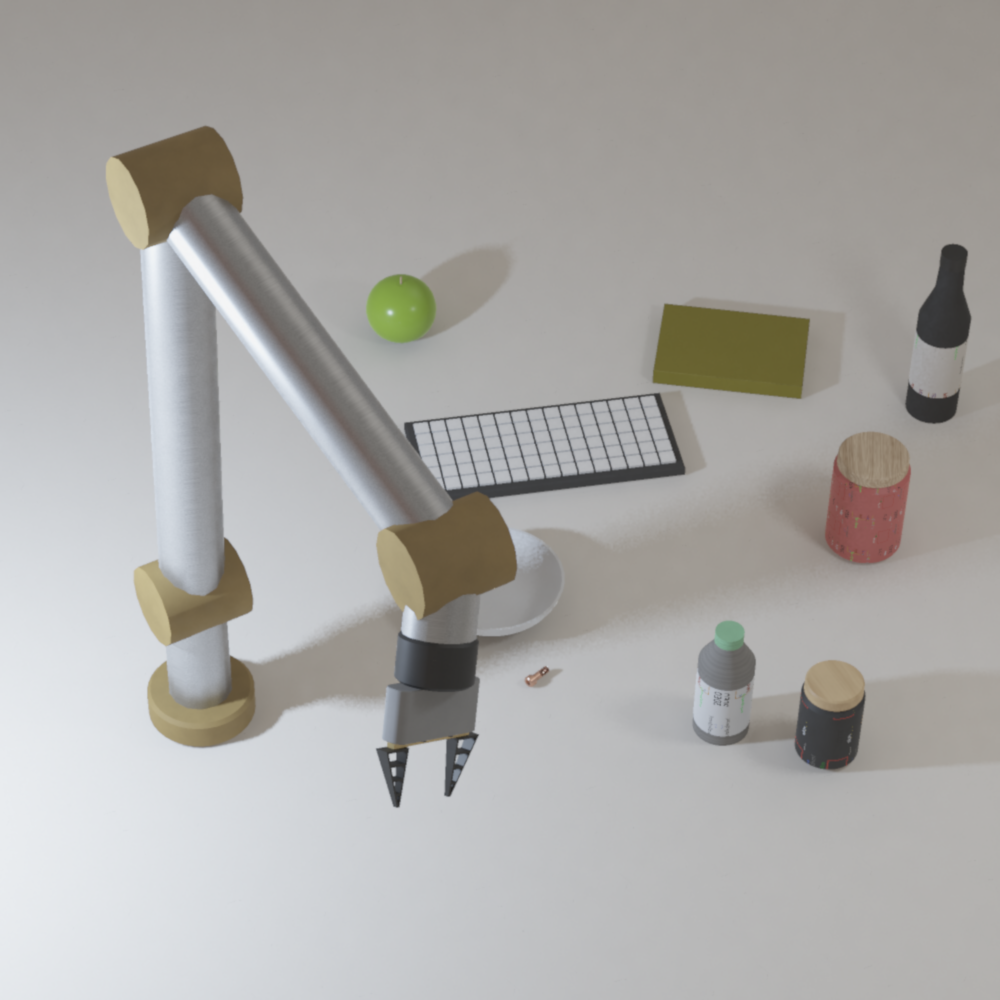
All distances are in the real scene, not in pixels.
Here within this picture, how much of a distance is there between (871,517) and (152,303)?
92.5 centimetres

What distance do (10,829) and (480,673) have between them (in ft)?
1.71

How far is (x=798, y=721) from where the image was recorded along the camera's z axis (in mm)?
3137

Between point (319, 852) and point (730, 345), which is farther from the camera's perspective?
point (730, 345)

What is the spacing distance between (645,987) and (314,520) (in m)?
0.73

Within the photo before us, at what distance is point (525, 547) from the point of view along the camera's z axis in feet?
10.97

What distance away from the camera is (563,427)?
3498 mm

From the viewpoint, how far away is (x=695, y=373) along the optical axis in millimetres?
3563

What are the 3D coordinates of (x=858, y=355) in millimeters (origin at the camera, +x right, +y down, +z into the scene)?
(425, -171, 3622)

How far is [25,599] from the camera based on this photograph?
3311 mm

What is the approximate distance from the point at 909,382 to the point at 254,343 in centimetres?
111.1

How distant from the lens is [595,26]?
4097mm

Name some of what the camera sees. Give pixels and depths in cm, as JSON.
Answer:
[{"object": "jar", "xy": [868, 497], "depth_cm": 329.4}, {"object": "keyboard", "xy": [549, 447], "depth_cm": 347.3}]

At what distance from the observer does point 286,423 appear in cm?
352.0

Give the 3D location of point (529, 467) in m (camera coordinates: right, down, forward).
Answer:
(0.033, -0.037, 3.452)

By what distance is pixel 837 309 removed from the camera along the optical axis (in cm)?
368.2

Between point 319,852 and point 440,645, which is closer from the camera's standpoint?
point 440,645

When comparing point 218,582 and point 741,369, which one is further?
point 741,369
